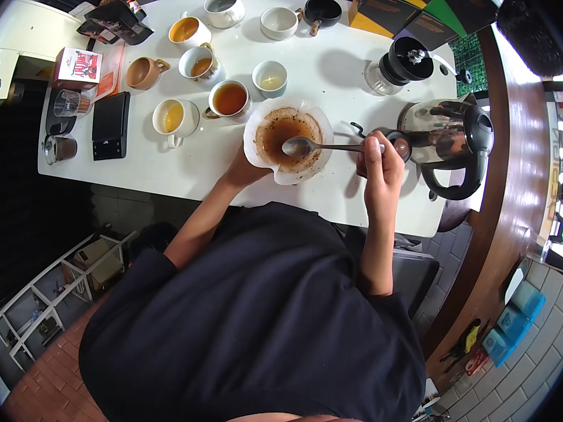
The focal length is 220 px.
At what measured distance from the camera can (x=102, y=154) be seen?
43.1 centimetres

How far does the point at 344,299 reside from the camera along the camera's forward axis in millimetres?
237

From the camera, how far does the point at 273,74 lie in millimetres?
389

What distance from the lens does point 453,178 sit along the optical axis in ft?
1.49

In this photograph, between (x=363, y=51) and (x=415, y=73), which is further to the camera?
(x=363, y=51)

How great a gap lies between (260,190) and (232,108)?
186 mm

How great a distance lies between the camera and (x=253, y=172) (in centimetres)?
35.7

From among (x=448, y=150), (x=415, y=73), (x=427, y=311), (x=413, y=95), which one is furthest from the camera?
(x=427, y=311)

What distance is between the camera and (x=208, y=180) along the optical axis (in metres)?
0.46

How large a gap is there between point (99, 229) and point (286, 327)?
2052 mm

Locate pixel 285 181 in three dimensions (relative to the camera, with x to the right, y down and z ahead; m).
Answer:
(0.006, -0.040, 0.286)

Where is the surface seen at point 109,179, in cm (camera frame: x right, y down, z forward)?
(-49.8, -9.2, 48.0)

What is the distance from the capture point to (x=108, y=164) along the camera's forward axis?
46.6cm

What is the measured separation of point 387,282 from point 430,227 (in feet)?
0.88

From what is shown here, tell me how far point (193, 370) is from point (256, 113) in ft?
0.97

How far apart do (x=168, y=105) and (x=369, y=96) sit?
0.46 metres

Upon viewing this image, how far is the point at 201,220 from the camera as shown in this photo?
1.200ft

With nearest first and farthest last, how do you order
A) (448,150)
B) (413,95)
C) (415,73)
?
(415,73), (448,150), (413,95)

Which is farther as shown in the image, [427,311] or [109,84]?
[427,311]

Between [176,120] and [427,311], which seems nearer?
[176,120]

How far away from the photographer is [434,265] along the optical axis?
65.2cm

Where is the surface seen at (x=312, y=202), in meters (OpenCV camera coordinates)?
(0.068, -0.018, 0.474)

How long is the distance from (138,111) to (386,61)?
23.16 inches
